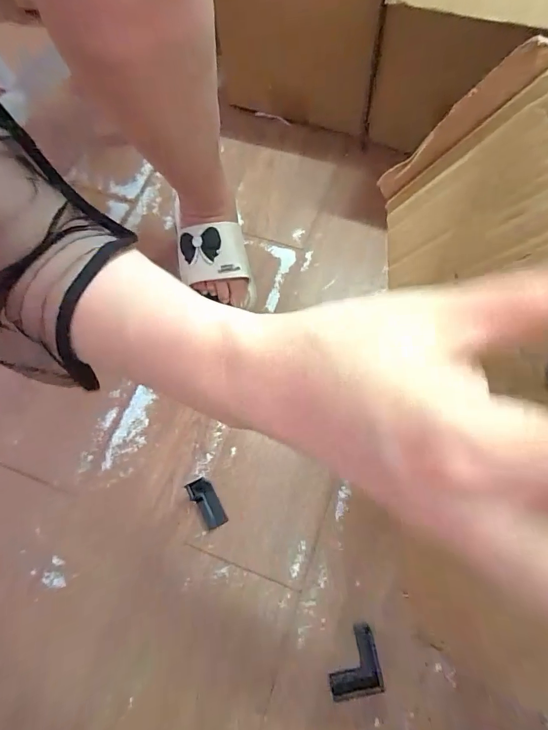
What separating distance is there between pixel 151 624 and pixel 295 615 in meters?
0.168

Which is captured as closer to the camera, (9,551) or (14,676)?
(14,676)

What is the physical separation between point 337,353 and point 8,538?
56.0 cm

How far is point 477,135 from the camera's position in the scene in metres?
0.239

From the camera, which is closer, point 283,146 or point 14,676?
point 14,676

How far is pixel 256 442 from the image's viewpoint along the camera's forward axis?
0.529m

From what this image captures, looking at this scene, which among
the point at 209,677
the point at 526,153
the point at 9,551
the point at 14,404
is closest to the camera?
the point at 526,153

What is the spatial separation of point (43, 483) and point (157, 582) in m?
0.199

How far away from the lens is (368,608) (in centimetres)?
44.7

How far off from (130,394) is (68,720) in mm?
365

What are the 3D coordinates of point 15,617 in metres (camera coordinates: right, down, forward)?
(-0.303, 0.296, 0.461)

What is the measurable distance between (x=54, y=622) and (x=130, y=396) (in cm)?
27.9

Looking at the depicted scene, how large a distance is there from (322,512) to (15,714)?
39.6 centimetres

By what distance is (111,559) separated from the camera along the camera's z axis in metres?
0.483

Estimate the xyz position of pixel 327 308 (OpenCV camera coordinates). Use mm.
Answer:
(18, -19, 130)

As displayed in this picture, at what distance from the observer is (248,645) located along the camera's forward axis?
0.441 meters

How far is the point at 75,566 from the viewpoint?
478mm

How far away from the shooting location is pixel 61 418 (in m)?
0.543

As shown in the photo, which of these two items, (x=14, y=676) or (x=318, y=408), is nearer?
(x=318, y=408)

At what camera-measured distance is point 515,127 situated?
0.218 meters

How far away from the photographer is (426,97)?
23.74 inches

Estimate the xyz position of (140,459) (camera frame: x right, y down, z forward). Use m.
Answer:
(-0.179, 0.127, 0.527)

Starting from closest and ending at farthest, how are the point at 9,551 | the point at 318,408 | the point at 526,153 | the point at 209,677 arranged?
the point at 318,408
the point at 526,153
the point at 209,677
the point at 9,551
